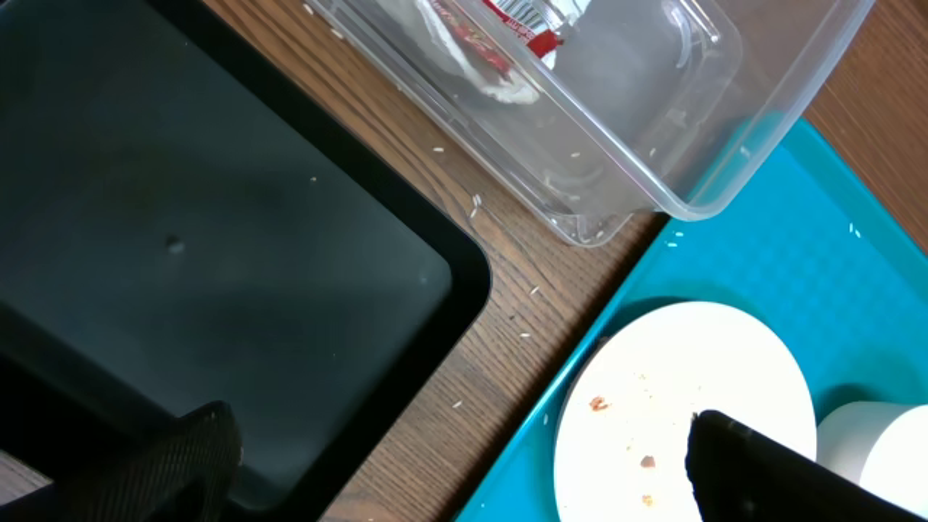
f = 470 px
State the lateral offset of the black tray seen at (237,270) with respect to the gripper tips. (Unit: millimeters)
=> left: 116 millimeters
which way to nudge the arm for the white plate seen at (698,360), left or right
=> right
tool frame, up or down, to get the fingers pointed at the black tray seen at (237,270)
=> down
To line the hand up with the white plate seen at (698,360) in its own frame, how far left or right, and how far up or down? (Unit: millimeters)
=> right: 149 millimeters; down: 116 millimeters
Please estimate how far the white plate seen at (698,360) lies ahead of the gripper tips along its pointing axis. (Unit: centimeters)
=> 17.1 centimeters
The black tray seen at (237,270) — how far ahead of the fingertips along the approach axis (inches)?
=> 5.6 inches
